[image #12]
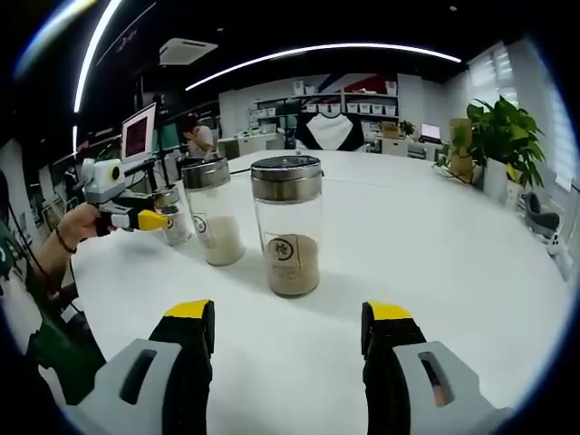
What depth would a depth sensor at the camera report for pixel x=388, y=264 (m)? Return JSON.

{"estimate_m": 0.20}

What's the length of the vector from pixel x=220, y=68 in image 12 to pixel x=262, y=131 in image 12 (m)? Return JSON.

{"estimate_m": 2.03}

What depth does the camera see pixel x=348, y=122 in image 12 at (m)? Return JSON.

{"estimate_m": 1.14}

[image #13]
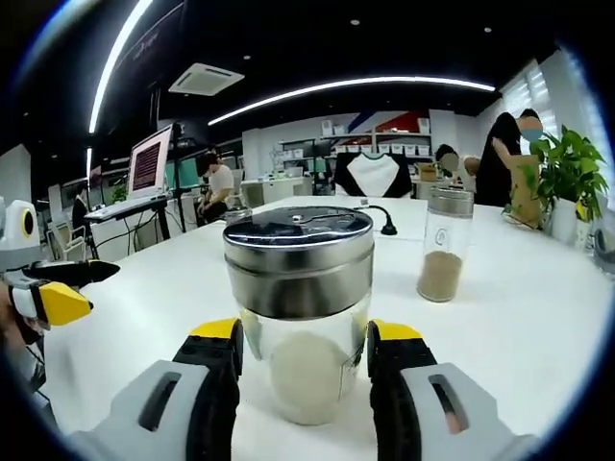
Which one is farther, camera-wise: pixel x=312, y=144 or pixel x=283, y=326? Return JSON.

{"estimate": "pixel x=312, y=144"}

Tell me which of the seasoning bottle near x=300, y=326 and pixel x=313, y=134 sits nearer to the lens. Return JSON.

{"estimate": "seasoning bottle near x=300, y=326"}

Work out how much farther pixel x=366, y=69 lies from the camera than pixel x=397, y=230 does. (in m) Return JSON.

{"estimate_m": 2.17}

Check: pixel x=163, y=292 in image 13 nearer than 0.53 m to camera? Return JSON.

{"estimate": true}

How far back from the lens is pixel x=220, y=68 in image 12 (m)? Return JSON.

{"estimate_m": 3.34}

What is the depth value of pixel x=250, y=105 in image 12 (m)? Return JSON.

{"estimate_m": 5.03}

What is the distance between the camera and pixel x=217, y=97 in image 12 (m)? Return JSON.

{"estimate_m": 5.14}

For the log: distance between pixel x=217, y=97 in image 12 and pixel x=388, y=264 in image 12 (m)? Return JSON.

{"estimate_m": 6.84}

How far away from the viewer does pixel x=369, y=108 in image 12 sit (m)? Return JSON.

{"estimate_m": 3.76}

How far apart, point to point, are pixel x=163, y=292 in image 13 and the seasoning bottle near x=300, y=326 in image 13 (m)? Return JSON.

{"estimate_m": 0.27}

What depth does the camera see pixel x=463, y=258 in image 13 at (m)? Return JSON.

{"estimate_m": 0.17}

